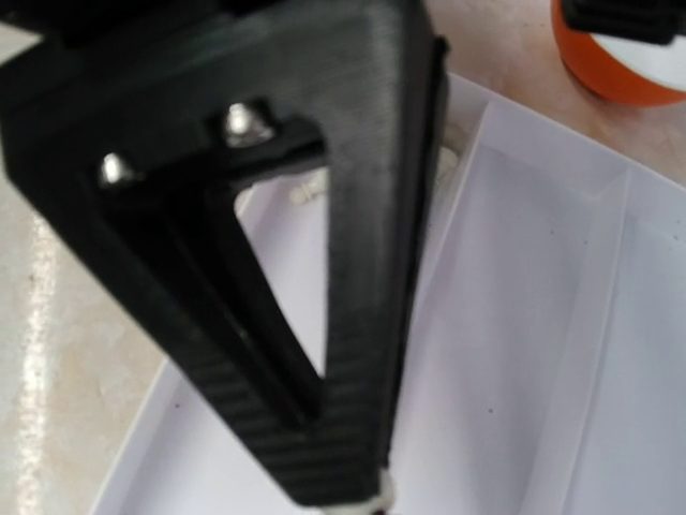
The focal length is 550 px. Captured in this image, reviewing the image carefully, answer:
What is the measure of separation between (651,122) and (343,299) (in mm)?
324

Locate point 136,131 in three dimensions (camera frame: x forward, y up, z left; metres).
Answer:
(0.068, 0.016, 0.026)

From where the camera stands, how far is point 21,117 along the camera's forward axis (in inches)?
2.77

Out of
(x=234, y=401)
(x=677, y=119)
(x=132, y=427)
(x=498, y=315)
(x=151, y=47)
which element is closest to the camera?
(x=151, y=47)

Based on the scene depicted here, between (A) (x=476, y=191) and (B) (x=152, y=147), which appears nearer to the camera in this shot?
(B) (x=152, y=147)

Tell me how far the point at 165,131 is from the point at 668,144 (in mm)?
338

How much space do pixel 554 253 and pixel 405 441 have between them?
122 millimetres

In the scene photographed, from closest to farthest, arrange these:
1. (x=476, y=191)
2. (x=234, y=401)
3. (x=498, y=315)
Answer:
(x=234, y=401)
(x=498, y=315)
(x=476, y=191)

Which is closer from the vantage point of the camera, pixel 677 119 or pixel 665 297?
pixel 665 297

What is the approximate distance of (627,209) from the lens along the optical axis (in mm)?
278

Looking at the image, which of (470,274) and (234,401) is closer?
(234,401)

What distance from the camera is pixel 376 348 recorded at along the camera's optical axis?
2.94 inches

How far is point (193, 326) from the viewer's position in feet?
0.265

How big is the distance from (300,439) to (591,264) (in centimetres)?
23.0

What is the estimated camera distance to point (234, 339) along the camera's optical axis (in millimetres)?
89

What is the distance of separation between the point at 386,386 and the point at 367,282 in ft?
0.056

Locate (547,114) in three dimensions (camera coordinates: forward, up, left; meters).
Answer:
(0.301, 0.083, -0.122)

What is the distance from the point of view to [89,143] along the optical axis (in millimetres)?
70

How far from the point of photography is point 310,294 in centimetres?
24.1

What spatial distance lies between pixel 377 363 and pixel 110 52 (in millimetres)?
55

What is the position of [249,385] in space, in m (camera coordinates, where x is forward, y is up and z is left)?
(0.083, -0.020, 0.014)

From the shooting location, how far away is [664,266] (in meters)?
0.274

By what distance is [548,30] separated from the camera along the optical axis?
1.072 feet
